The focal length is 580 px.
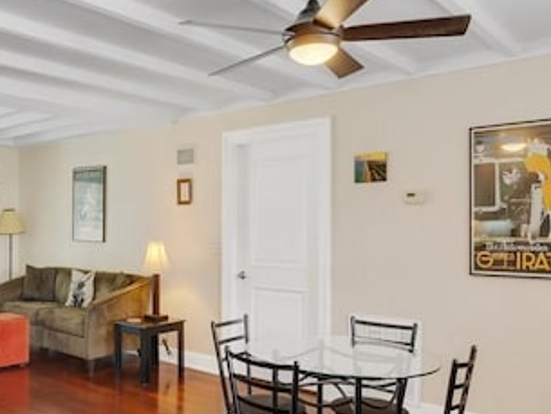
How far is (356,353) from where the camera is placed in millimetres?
3023

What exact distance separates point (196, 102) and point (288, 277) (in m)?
1.70

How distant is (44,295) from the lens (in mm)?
6296

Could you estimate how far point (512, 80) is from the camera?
4.06 meters

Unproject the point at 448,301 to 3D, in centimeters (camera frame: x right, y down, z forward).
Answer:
(113, 64, 420)

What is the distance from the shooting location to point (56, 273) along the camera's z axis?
6.29 metres

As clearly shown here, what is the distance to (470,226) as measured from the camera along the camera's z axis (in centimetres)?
414

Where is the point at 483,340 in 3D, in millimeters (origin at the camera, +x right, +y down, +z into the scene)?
(1314, 878, 4098)

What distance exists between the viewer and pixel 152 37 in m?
3.50

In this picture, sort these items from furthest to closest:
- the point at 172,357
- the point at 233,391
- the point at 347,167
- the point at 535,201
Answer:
the point at 172,357 → the point at 347,167 → the point at 535,201 → the point at 233,391

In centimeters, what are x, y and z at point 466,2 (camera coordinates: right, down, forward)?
(92, -101, 314)

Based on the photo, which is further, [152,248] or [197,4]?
[152,248]

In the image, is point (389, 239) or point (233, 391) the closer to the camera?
point (233, 391)

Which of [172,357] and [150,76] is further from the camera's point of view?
[172,357]

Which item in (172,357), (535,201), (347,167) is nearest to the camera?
(535,201)

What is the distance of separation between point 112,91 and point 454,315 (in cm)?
296

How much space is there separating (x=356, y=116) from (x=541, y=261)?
62.3 inches

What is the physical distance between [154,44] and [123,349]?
3.17 metres

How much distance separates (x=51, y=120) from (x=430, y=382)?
4.30 m

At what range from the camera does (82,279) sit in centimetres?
589

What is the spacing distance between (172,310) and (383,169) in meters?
2.53

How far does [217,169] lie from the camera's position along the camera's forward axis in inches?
211

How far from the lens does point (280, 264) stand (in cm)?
501
